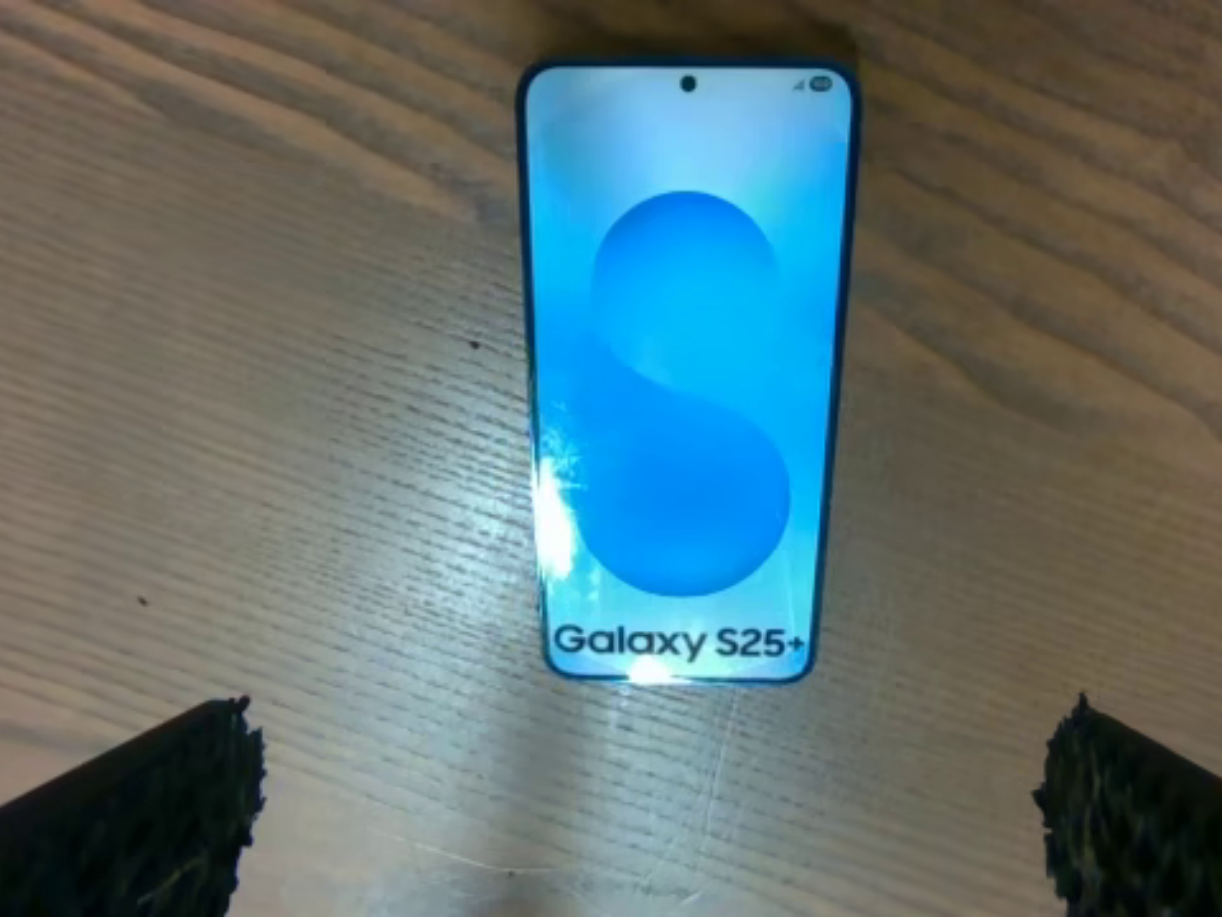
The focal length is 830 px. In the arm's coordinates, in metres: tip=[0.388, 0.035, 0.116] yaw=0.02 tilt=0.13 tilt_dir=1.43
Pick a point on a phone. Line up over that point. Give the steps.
Phone: at (688, 156)
Where the gripper would land: (645, 444)
Error right in the picture ≈ 0.009 m
Error up in the picture ≈ 0.068 m
Picture right, in the arm's axes = (cos(yaw), sin(yaw)) = (cos(0.02), sin(0.02)) = (1.000, 0.020)
Picture up, in the arm's axes = (-sin(yaw), cos(yaw)) = (-0.020, 1.000)
Move = error right × picture right + error up × picture up = 0.009 × (1.000, 0.020) + 0.068 × (-0.020, 1.000) = (0.008, 0.068) m
Target = tip + move = (0.388, 0.035) + (0.008, 0.068) = (0.396, 0.103) m
Length of the move = √(0.008² + 0.068²) = 0.068 m
Lined up before moving (within 0.02 m)? 0.068 ≥ 0.02, so no
